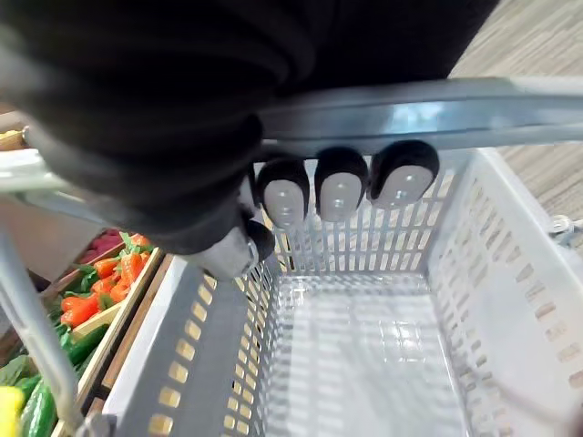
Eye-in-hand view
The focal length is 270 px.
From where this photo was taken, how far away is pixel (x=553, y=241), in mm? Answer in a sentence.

Measured from the camera, pixel (x=553, y=241) is 138 millimeters away.

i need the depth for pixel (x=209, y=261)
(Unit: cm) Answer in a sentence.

Pixel (x=209, y=261) appears at a camera distance of 8.5 centimeters.

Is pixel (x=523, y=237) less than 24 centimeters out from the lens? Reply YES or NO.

YES

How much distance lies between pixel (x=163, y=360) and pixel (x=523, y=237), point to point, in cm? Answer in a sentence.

As the crow flies, pixel (x=163, y=360) to pixel (x=523, y=237) is 22.1 centimeters.

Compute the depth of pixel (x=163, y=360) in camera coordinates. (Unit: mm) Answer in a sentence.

Pixel (x=163, y=360) appears at a camera distance of 158 millimeters.

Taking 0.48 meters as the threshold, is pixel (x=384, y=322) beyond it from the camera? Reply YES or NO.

NO

